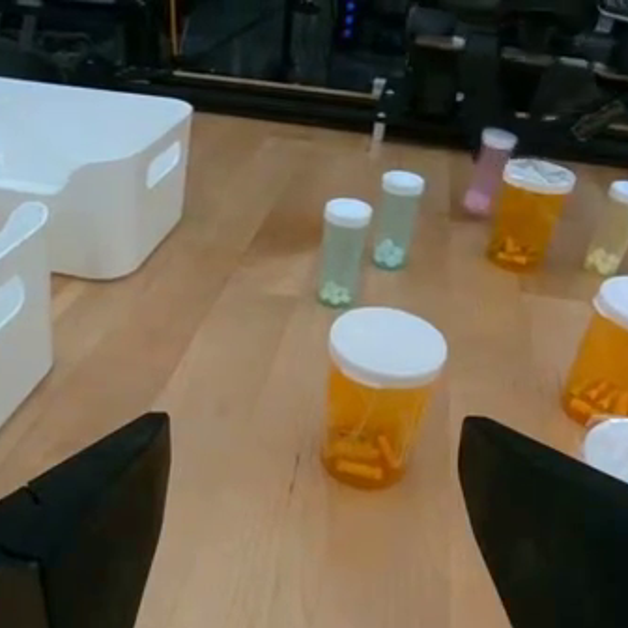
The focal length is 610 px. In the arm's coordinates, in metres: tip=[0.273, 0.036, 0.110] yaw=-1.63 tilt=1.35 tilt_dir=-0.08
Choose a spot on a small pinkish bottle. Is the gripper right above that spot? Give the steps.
Small pinkish bottle: pixel (499, 141)
Going straight down, the gripper lands: below the image
Offset right in the image ≈ 0.179 m
Offset up in the image ≈ 0.396 m
Image right, in the arm's axes = (cos(yaw), sin(yaw)) = (cos(-1.63), sin(-1.63)) = (-0.059, -0.998)
Image up, in the arm's axes = (-sin(yaw), cos(yaw)) = (0.998, -0.059)
Move = offset right × image right + offset up × image up = 0.179 × (-0.059, -0.998) + 0.396 × (0.998, -0.059) = (0.385, -0.202) m
New position = tip + move = (0.273, 0.036) + (0.385, -0.202) = (0.658, -0.166) m
Length of the move = √(0.385² + (-0.202)²) = 0.435 m
Lined up (within 0.02 m)? 0.435 ≥ 0.02, so no
